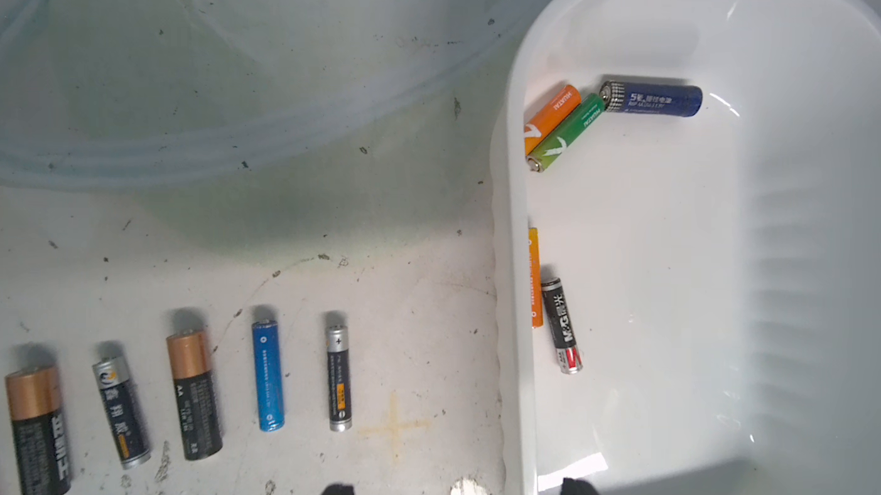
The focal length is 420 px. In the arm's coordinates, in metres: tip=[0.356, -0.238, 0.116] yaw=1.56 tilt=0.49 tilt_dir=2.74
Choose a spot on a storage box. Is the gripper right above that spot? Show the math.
Storage box: at (782, 270)
Spot straight below the gripper: (416, 352)
Gap right in the image ≈ 0.185 m
Gap up in the image ≈ 0.033 m
Image right, in the arm's axes = (cos(yaw), sin(yaw)) = (cos(1.56), sin(1.56)) = (0.011, 1.000)
Image up, in the arm's axes = (-sin(yaw), cos(yaw)) = (-1.000, 0.011)
Move = gap right * image right + gap up * image up = 0.185 * (0.011, 1.000) + 0.033 * (-1.000, 0.011) = (-0.031, 0.185) m
Goal = tip + move = (0.356, -0.238) + (-0.031, 0.185) = (0.325, -0.053) m
Length of the move = sqrt((-0.031)^2 + 0.185^2) = 0.188 m
Lined up (within 0.02 m)? 0.188 >= 0.02, so no
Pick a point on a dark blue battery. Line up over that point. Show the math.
Dark blue battery: at (650, 98)
Spot straight below the gripper: (416, 352)
Gap right in the image ≈ 0.108 m
Gap up in the image ≈ 0.110 m
Image right, in the arm's axes = (cos(yaw), sin(yaw)) = (cos(1.56), sin(1.56)) = (0.011, 1.000)
Image up, in the arm's axes = (-sin(yaw), cos(yaw)) = (-1.000, 0.011)
Move = gap right * image right + gap up * image up = 0.108 * (0.011, 1.000) + 0.110 * (-1.000, 0.011) = (-0.109, 0.109) m
Goal = tip + move = (0.356, -0.238) + (-0.109, 0.109) = (0.247, -0.129) m
Length of the move = sqrt((-0.109)^2 + 0.109^2) = 0.154 m
Lined up before moving (within 0.02 m)? 0.154 >= 0.02, so no
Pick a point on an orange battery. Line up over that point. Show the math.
Orange battery: at (552, 113)
Spot straight below the gripper: (416, 352)
Gap right in the image ≈ 0.061 m
Gap up in the image ≈ 0.102 m
Image right, in the arm's axes = (cos(yaw), sin(yaw)) = (cos(1.56), sin(1.56)) = (0.011, 1.000)
Image up, in the arm's axes = (-sin(yaw), cos(yaw)) = (-1.000, 0.011)
Move = gap right * image right + gap up * image up = 0.061 * (0.011, 1.000) + 0.102 * (-1.000, 0.011) = (-0.101, 0.062) m
Goal = tip + move = (0.356, -0.238) + (-0.101, 0.062) = (0.255, -0.176) m
Length of the move = sqrt((-0.101)^2 + 0.062^2) = 0.119 m
Lined up before moving (within 0.02 m)? 0.119 >= 0.02, so no
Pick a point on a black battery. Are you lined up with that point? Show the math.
Black battery: at (562, 325)
Spot straight below the gripper: (416, 352)
Gap right in the image ≈ 0.066 m
Gap up in the image ≈ 0.011 m
Image right, in the arm's axes = (cos(yaw), sin(yaw)) = (cos(1.56), sin(1.56)) = (0.011, 1.000)
Image up, in the arm's axes = (-sin(yaw), cos(yaw)) = (-1.000, 0.011)
Move = gap right * image right + gap up * image up = 0.066 * (0.011, 1.000) + 0.011 * (-1.000, 0.011) = (-0.010, 0.066) m
Goal = tip + move = (0.356, -0.238) + (-0.010, 0.066) = (0.346, -0.172) m
Length of the move = sqrt((-0.010)^2 + 0.066^2) = 0.067 m
Lined up (within 0.02 m)? 0.067 >= 0.02, so no
